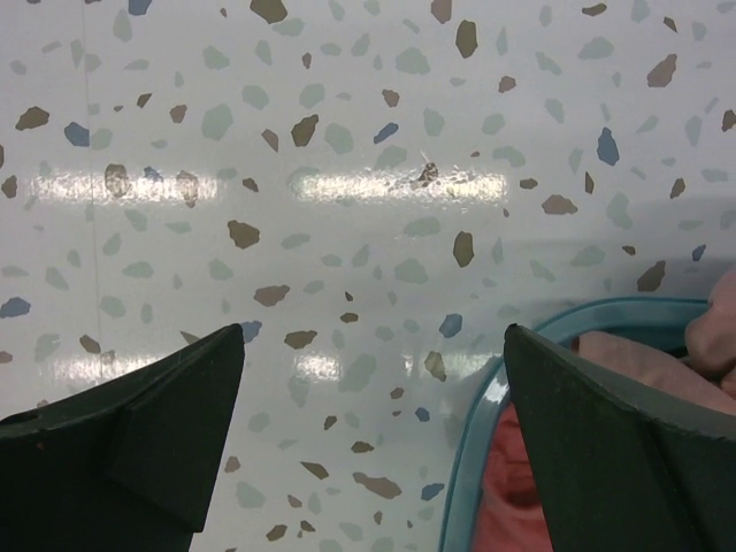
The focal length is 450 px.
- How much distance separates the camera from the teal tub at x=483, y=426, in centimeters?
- About 19.5 centimeters
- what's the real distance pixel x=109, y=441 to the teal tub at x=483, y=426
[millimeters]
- About 154 millimeters
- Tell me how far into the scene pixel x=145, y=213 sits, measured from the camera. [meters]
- About 0.258 meters
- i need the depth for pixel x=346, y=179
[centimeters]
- About 26.0 centimeters
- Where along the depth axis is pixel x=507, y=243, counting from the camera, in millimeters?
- About 265 millimeters
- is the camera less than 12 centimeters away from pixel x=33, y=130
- Nope
